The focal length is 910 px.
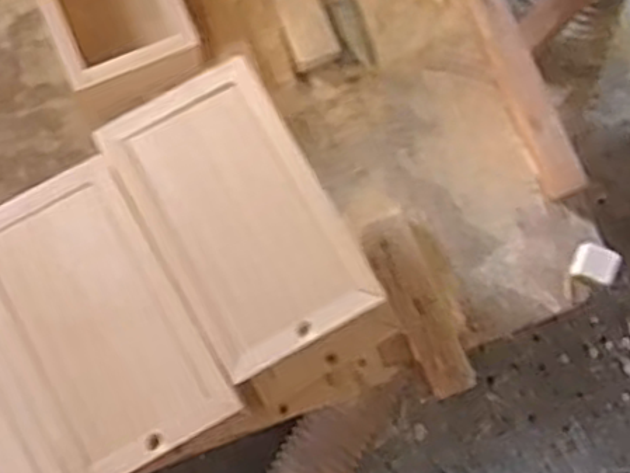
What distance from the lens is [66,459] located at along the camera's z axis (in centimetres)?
37.1

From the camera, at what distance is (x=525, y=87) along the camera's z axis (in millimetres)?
551

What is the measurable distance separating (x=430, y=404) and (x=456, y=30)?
864 mm

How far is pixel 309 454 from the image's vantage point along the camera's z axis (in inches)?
49.71

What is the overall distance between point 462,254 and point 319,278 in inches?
7.05

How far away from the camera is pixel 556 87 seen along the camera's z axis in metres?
1.215

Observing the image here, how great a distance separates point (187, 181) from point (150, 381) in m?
0.087

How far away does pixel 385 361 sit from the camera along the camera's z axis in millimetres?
531

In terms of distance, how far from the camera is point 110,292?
1.270ft

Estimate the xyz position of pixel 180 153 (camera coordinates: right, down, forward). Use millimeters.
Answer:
(-60, -37, 399)

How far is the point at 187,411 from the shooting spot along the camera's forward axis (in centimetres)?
37.9

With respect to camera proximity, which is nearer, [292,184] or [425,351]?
[292,184]

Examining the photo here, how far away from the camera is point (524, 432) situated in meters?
1.335

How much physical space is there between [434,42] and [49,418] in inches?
12.84

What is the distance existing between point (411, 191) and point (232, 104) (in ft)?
0.585

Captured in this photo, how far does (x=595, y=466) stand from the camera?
1.333 metres

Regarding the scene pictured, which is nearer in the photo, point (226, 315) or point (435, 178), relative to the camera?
point (226, 315)

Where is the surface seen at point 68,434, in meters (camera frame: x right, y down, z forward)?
(-0.102, 0.082, 0.372)

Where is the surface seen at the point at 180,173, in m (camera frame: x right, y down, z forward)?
(-0.060, -0.028, 0.397)

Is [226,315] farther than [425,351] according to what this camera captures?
No

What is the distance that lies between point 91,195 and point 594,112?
3.785ft
